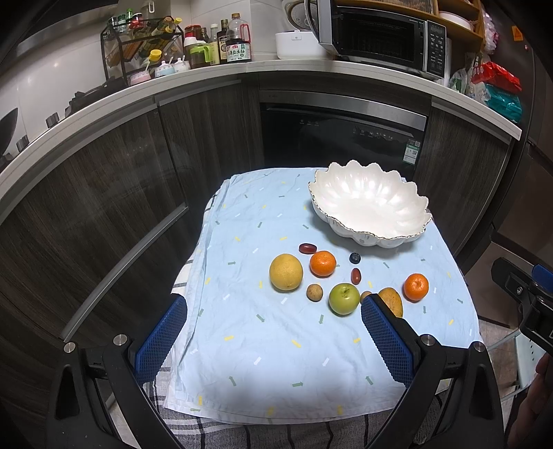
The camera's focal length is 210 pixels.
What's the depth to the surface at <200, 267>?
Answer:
Looks like 379mm.
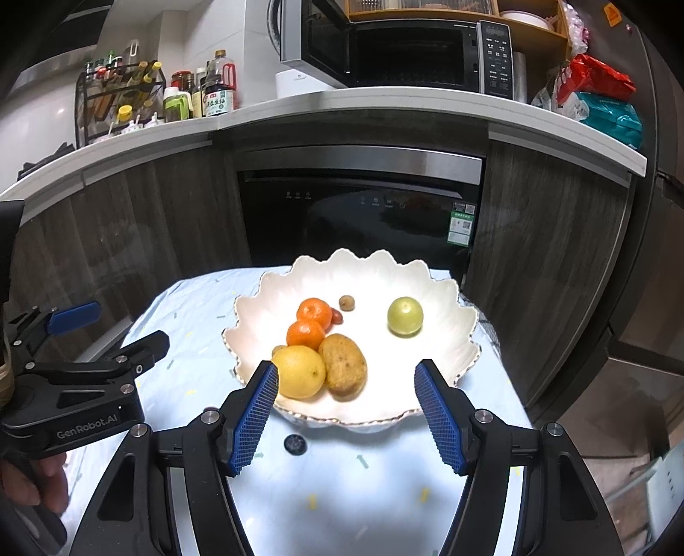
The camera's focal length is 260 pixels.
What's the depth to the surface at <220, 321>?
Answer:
Looks like 372mm.
